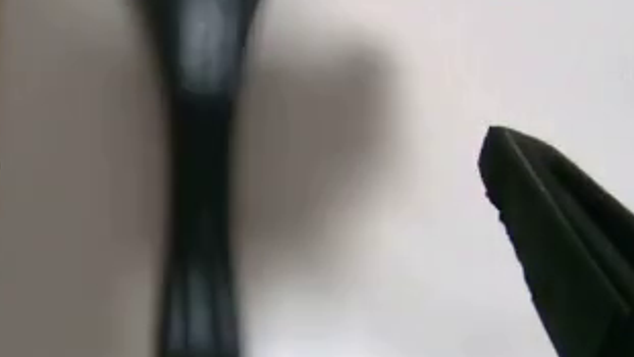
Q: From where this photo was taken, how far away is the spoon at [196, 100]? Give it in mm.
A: 168mm
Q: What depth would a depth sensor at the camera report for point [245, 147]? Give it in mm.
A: 178mm
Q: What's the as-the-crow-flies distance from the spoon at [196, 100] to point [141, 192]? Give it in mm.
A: 30mm
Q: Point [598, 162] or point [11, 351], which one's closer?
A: Point [11, 351]
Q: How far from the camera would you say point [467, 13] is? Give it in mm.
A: 190mm
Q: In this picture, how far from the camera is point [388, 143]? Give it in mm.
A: 189mm
